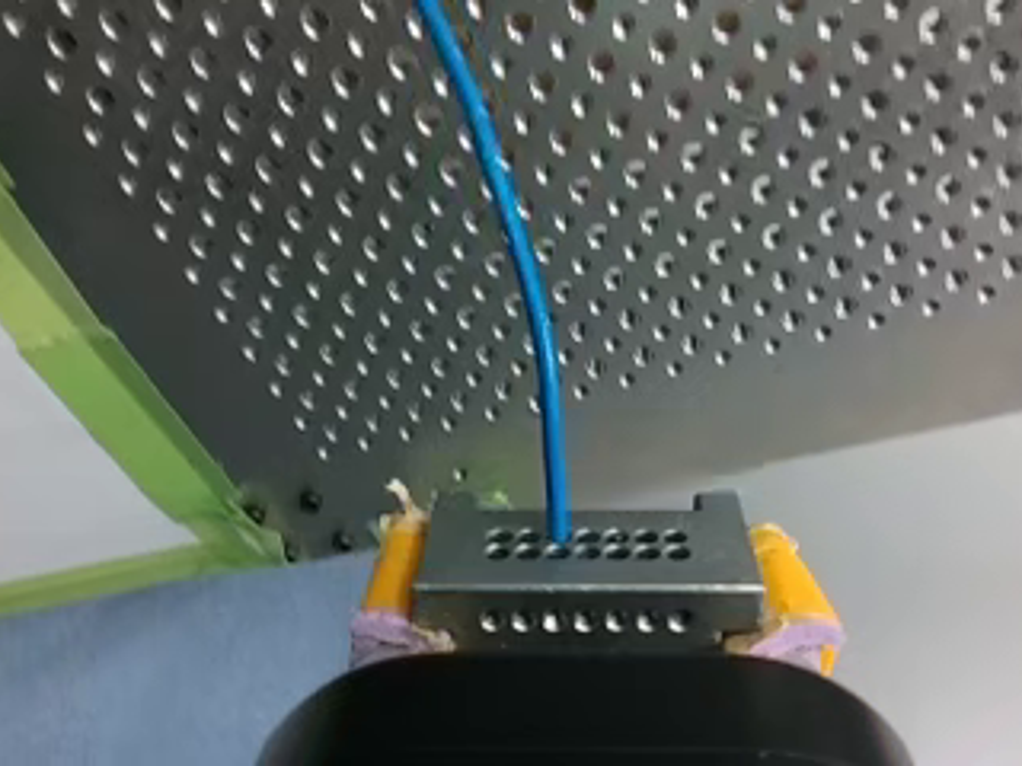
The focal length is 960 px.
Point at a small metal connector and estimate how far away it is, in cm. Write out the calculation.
Location: (582, 601)
Opposite edges: (419, 572), (758, 572)
Apparent size = 758 - 419 = 339 px
Real size ≈ 4.4 cm
Distance from the camera = focal length × real size / apparent size = 960 × 4.4 / 339 = 12.5 cm
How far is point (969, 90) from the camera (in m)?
0.310
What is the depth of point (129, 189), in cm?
33.9
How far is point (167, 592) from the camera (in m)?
0.599
